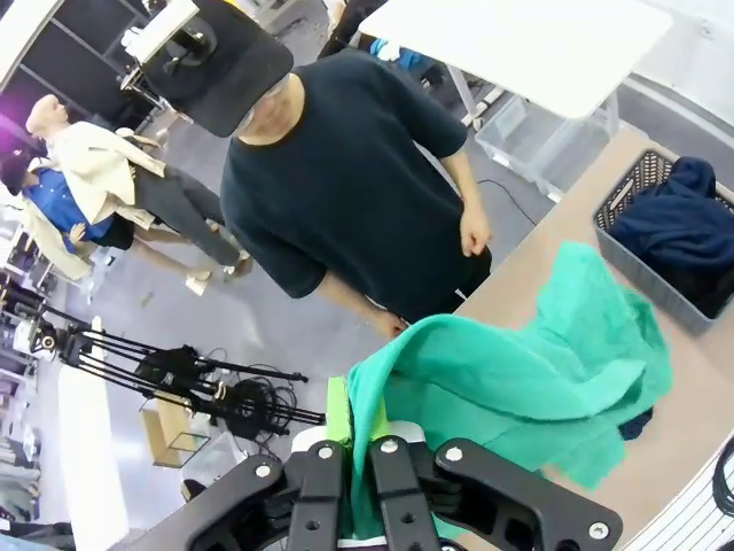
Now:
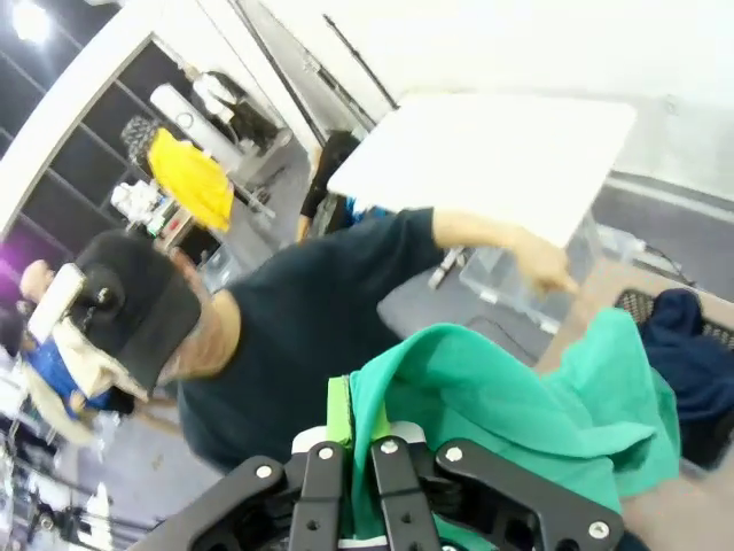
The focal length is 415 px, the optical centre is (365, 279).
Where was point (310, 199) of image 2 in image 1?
[329, 47]
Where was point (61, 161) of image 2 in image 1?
[66, 10]
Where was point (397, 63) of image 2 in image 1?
out of view
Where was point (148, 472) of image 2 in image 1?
[137, 312]
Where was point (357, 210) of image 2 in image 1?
[379, 61]
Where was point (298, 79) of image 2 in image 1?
out of view
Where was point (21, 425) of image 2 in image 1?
[10, 274]
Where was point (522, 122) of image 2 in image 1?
[565, 0]
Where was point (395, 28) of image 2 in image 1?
out of view
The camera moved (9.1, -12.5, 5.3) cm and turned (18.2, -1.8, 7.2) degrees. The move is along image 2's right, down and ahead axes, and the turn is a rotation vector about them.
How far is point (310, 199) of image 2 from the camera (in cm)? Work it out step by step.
Same point in image 1: (329, 47)
Lens distortion: too large to triangulate
Depth by eye ≈ 297.3 cm
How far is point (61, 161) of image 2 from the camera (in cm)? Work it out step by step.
Same point in image 1: (66, 10)
Lens distortion: too large to triangulate
Depth by eye ≈ 425.0 cm
